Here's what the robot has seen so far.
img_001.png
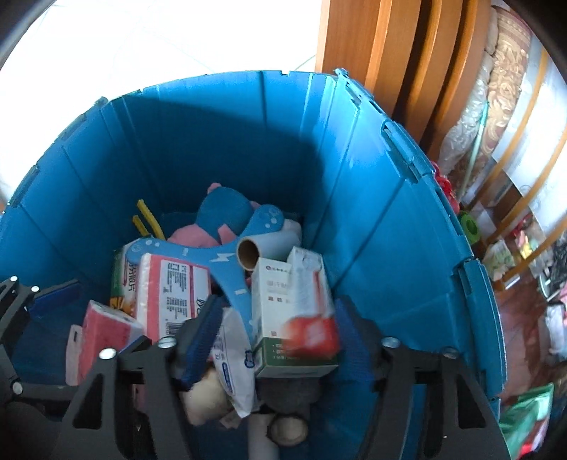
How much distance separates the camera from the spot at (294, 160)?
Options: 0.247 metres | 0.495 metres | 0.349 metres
0.349 metres
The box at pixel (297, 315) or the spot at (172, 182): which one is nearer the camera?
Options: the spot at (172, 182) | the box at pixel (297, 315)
the box at pixel (297, 315)
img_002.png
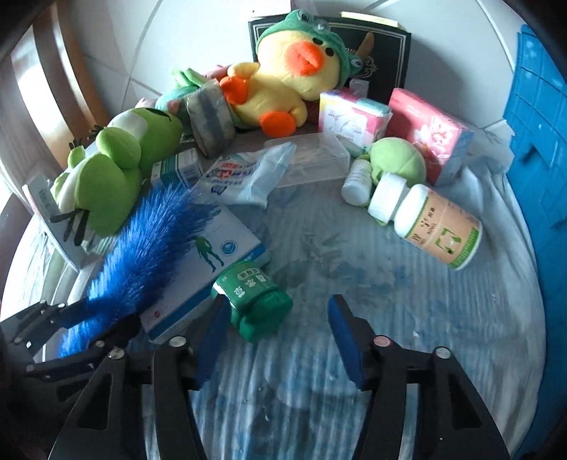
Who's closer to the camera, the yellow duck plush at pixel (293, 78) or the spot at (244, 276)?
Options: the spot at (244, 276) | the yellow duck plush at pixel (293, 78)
the spot at (244, 276)
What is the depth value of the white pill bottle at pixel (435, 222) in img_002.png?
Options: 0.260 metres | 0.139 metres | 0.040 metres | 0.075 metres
0.139 metres
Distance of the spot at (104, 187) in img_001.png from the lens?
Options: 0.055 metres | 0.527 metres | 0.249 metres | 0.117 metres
0.249 metres
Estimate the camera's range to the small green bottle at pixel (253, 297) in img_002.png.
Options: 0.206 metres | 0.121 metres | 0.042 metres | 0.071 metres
0.121 metres
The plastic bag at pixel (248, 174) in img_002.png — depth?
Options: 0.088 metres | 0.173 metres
0.173 metres
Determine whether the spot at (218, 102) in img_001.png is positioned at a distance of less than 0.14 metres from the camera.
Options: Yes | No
No
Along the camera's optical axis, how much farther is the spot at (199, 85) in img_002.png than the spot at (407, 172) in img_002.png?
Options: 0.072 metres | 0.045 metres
0.045 metres
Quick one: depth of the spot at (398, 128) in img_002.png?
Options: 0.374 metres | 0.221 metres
0.221 metres
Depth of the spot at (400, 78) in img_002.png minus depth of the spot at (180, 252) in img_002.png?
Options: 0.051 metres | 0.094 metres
0.094 metres
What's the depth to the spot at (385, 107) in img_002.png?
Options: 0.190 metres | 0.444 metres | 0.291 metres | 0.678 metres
0.190 metres
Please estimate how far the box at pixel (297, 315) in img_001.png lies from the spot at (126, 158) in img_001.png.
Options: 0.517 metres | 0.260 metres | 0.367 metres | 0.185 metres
0.367 metres
